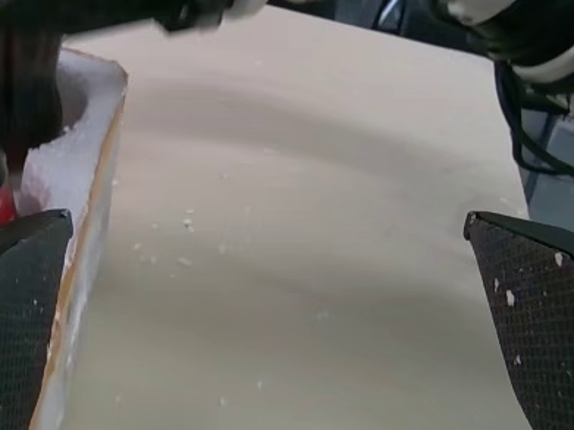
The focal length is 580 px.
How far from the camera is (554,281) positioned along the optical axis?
0.271 ft

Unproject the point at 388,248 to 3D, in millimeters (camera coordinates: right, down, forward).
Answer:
(63, 21, 380)

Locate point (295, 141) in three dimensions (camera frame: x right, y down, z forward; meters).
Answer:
(0.006, -0.057, 0.452)

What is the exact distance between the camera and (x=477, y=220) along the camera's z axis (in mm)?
104

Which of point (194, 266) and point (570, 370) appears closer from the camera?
point (570, 370)

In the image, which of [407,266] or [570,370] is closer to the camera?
[570,370]

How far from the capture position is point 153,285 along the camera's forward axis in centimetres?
31.1

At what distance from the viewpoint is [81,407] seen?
25.0 cm

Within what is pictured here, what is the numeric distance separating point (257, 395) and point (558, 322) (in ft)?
0.703

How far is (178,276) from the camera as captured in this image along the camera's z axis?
0.321 m

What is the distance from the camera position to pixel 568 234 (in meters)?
0.087

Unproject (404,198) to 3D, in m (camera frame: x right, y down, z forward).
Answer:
(0.083, -0.012, 0.428)

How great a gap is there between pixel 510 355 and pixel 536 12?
24.3cm

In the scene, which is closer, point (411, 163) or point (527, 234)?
point (527, 234)

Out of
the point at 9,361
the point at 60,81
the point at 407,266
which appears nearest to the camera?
the point at 9,361

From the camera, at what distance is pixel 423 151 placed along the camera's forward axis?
1.584 ft

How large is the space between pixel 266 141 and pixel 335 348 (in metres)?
0.187

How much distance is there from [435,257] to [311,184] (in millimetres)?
96

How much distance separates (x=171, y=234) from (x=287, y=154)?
129 millimetres

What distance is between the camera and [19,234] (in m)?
0.080

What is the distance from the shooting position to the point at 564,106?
0.336m

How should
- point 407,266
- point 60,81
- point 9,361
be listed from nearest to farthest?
point 9,361 → point 60,81 → point 407,266

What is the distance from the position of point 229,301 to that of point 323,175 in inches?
5.77
